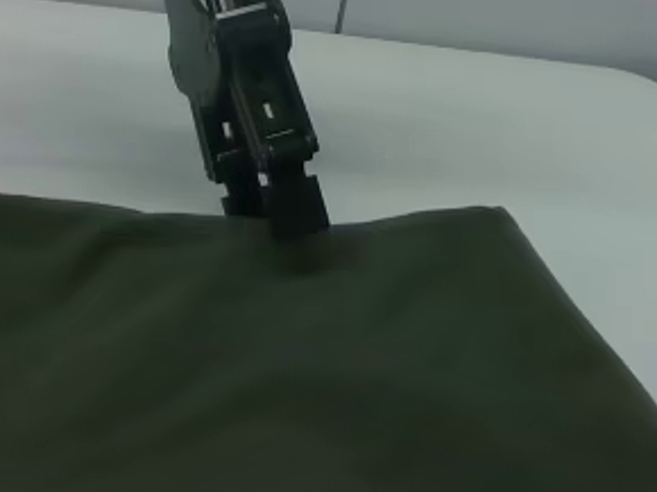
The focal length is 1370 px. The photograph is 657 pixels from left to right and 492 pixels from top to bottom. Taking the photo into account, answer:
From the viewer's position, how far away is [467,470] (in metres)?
0.41

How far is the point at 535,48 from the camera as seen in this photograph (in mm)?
870

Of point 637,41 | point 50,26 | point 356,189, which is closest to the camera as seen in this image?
point 356,189

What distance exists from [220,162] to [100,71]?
17.9cm

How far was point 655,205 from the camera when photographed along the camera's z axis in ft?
2.17

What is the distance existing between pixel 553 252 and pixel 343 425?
0.20m

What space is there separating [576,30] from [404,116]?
0.21 m

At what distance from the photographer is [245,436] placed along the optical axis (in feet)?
1.32

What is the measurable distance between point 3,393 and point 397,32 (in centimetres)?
49.1

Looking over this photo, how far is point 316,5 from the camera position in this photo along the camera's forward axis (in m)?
0.82

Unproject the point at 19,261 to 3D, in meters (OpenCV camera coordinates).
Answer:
(-0.106, 0.005, 0.479)

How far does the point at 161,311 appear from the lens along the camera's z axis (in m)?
0.45

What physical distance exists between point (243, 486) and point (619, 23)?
57.9cm

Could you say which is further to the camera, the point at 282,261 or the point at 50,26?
the point at 50,26

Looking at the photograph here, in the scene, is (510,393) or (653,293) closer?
(510,393)

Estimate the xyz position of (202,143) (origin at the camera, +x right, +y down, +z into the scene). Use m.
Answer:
(-0.050, -0.041, 0.545)

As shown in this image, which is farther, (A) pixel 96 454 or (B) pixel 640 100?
(B) pixel 640 100

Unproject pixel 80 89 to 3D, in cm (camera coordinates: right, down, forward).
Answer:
(-12.0, -7.6, 66.6)

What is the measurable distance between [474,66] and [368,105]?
122mm

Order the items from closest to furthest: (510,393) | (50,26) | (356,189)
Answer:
(510,393) → (356,189) → (50,26)

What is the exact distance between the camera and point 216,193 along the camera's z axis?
0.58m

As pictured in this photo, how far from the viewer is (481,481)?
0.40 metres

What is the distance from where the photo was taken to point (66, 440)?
0.38 meters
